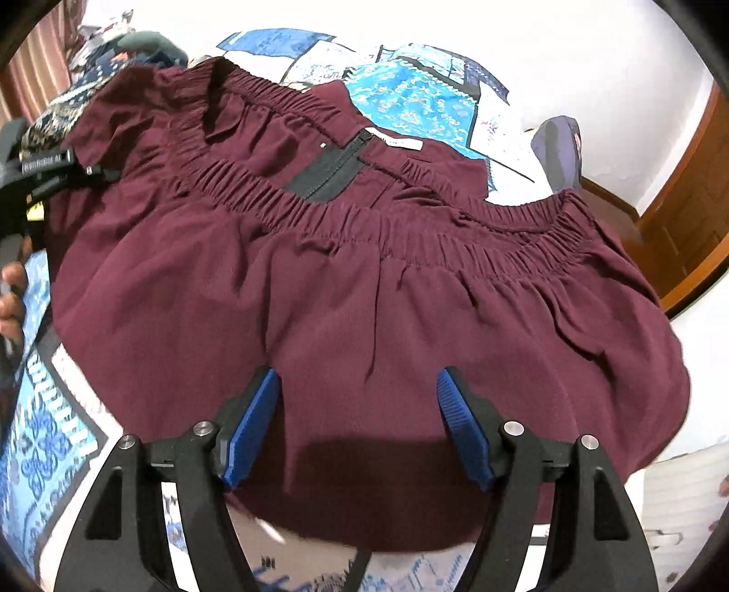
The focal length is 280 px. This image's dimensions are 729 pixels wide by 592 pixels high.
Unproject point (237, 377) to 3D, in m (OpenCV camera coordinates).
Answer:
(-0.056, 0.036, 0.112)

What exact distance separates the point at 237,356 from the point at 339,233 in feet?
0.29

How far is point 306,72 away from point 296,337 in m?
0.54

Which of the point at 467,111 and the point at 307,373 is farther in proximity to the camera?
the point at 467,111

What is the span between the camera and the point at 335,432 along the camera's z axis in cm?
10.5

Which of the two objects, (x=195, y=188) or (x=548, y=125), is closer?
(x=195, y=188)

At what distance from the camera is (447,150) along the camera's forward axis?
0.24 meters

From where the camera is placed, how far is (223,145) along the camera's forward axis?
185 millimetres

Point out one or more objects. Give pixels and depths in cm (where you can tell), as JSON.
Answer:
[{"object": "maroon skirt", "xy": [364, 292]}, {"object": "bed", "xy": [409, 100], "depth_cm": 35.7}]

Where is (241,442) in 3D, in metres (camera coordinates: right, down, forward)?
(-0.034, 0.041, 0.065)

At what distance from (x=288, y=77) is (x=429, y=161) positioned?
402 mm

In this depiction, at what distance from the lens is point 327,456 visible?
10.0 centimetres

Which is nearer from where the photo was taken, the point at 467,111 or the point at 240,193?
the point at 240,193

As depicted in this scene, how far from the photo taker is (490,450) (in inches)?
2.43

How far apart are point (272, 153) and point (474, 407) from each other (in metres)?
0.20

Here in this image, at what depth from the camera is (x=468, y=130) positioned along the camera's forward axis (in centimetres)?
36.4

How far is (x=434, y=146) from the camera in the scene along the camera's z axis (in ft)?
0.79

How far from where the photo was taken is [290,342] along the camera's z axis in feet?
0.41
